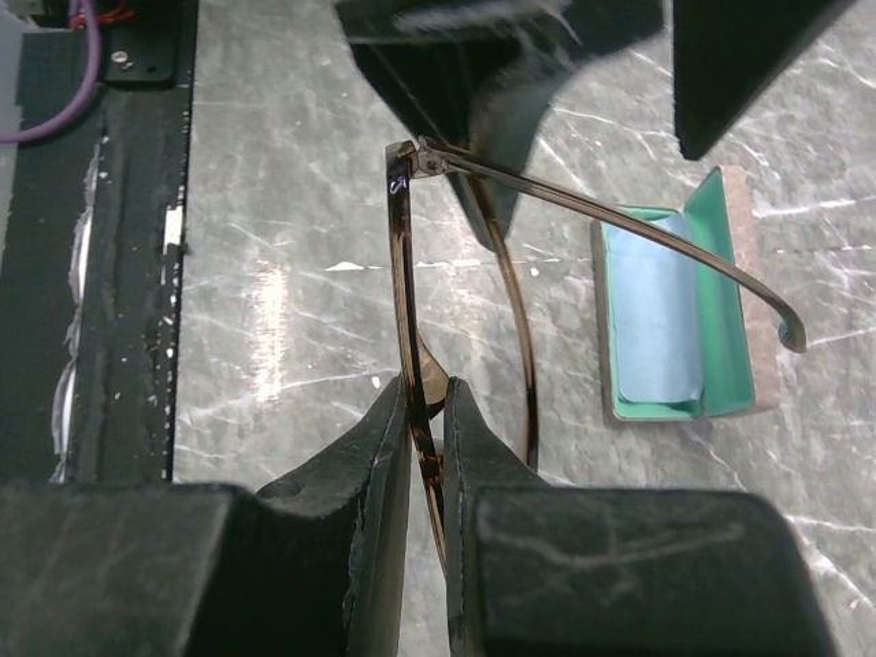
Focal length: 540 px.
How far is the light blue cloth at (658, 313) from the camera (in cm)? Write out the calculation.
True span ≈ 5.9 cm
Opposite edges: (612, 316), (697, 311)
Span in pixels = √((697 − 612)² + (316 − 311)²) = 85 px
Depth = focal length × true span ÷ span in pixels = 540 × 5.9 ÷ 85 = 37.5 cm
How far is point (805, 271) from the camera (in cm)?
42.4
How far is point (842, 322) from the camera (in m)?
0.415
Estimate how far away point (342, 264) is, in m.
0.393
